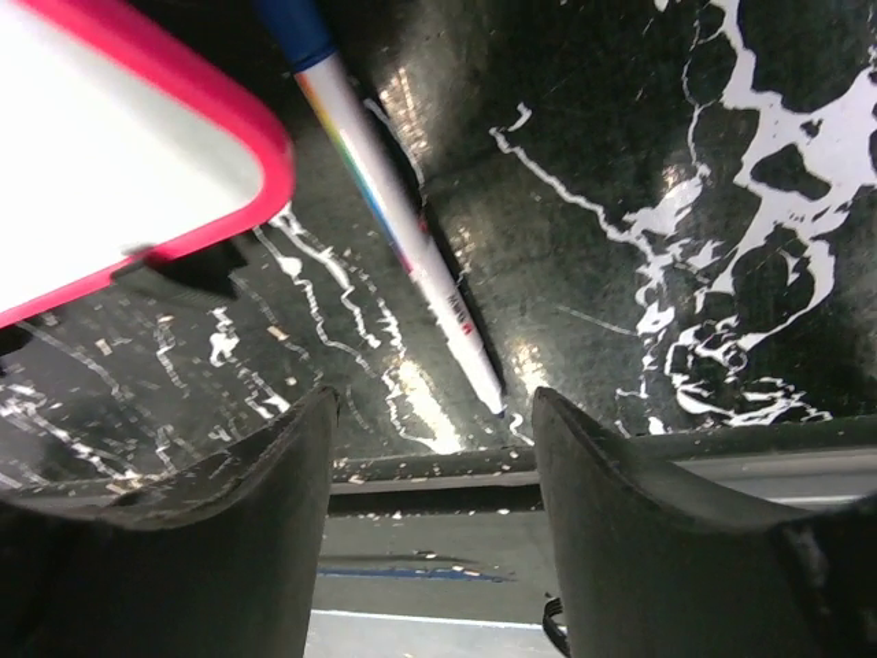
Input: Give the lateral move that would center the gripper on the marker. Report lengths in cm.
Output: 3.0 centimetres left
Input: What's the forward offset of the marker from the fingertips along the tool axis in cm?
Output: 4.3 centimetres
